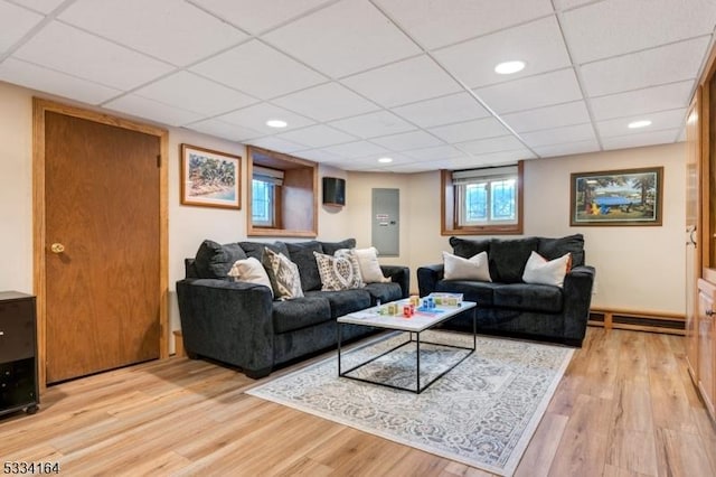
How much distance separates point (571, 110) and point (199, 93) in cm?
265

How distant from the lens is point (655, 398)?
2.45 meters

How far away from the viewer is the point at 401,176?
19.2 feet

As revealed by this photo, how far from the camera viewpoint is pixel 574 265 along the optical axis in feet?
13.9

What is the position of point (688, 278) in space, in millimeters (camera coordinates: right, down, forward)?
(2312, 278, 2838)

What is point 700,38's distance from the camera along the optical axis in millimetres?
1952

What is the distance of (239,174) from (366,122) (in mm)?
1450

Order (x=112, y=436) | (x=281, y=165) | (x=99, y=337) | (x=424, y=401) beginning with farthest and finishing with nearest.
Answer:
(x=281, y=165)
(x=99, y=337)
(x=424, y=401)
(x=112, y=436)

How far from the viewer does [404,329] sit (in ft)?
8.30

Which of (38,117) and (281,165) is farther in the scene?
(281,165)

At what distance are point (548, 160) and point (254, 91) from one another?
3662 millimetres

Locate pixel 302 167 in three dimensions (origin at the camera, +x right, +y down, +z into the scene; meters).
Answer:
(-0.69, -0.88, 5.04)

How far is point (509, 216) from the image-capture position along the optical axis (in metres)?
5.27

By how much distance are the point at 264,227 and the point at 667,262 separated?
14.5 ft

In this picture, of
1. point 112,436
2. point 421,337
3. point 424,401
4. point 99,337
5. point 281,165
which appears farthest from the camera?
point 281,165

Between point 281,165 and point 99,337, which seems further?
point 281,165

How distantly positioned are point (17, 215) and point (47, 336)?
0.81 m

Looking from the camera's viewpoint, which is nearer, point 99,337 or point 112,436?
point 112,436

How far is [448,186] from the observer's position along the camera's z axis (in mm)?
5555

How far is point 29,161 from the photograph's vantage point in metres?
2.60

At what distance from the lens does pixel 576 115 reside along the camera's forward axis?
3.17 m

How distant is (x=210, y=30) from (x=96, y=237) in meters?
1.88

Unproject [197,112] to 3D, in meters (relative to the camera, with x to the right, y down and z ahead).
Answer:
(-1.21, -0.95, 3.05)
